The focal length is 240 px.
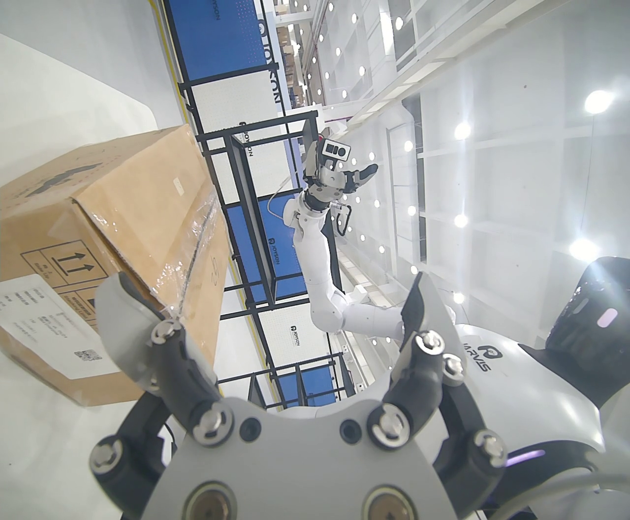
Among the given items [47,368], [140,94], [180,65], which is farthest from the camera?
[180,65]

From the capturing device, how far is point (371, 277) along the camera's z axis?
638.0 centimetres

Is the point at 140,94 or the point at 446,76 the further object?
the point at 446,76

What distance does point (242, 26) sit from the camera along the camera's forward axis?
2.38 m

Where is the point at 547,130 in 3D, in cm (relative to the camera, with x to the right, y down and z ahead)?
(304.4, -164.8, 264.3)

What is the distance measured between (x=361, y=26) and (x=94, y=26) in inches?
199.29

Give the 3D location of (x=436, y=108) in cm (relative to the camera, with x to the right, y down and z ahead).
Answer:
(235.8, -270.1, 394.4)

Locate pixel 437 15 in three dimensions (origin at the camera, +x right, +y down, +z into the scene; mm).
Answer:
(1933, -3528, 3021)

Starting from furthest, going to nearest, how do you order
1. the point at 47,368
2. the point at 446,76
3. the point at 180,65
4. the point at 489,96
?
the point at 446,76
the point at 489,96
the point at 180,65
the point at 47,368

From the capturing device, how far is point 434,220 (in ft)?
15.10

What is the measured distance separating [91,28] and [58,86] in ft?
5.56

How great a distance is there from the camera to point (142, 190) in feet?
0.65

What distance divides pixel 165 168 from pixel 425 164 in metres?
5.23

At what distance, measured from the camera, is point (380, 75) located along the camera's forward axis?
418.9 cm

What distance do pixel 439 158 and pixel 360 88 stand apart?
7.693 feet

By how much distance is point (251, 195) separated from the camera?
3.811ft

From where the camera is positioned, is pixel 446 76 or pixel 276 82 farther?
pixel 446 76

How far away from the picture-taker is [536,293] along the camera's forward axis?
325.8 cm

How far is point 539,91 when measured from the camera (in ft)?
8.45

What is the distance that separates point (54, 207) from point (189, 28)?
11.528ft

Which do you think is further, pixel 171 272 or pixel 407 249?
pixel 407 249

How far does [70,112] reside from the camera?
0.32 m

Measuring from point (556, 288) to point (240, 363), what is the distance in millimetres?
4293
